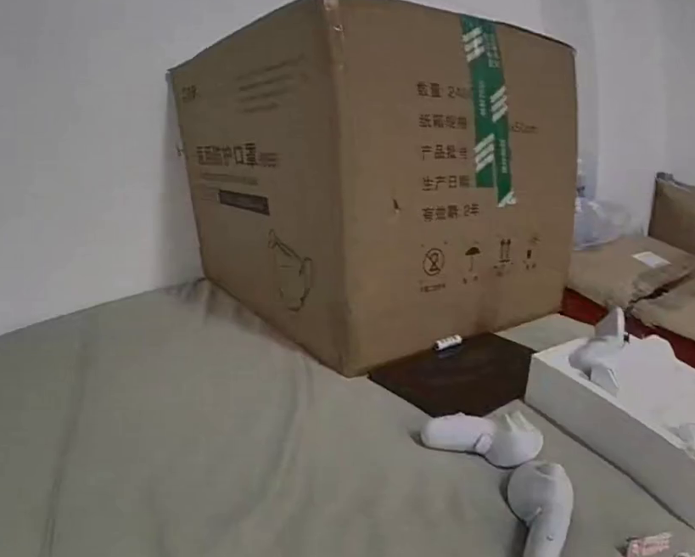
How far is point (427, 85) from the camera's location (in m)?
0.617

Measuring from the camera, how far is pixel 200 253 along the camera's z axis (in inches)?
43.75

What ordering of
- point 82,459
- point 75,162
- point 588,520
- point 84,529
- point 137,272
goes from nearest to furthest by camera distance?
point 84,529 → point 588,520 → point 82,459 → point 75,162 → point 137,272

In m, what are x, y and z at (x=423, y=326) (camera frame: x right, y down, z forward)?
(0.113, 0.066, 0.714)

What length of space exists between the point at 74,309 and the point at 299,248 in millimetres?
591

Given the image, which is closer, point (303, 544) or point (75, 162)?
point (303, 544)

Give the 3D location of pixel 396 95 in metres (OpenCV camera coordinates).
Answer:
(0.070, -0.228, 0.594)

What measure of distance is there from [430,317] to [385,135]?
0.269 meters

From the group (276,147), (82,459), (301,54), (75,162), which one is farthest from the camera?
(75,162)

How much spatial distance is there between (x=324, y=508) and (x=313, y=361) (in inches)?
11.88

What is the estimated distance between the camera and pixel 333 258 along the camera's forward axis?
638 mm

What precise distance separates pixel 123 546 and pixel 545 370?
0.512 m

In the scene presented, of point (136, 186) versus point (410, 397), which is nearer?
point (410, 397)

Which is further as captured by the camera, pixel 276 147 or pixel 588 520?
pixel 276 147

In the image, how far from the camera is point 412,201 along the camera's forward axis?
64.5 centimetres

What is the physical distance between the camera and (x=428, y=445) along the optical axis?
503 millimetres

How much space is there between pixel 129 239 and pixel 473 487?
0.877 m

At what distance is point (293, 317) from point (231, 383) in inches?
6.67

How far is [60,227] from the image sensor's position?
90.5 cm

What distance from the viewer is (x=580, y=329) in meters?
0.849

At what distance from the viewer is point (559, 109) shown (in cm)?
78.8

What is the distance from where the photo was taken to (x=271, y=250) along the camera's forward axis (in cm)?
78.4

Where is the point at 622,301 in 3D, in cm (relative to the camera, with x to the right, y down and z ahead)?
(52.8, 1.1, 85.7)
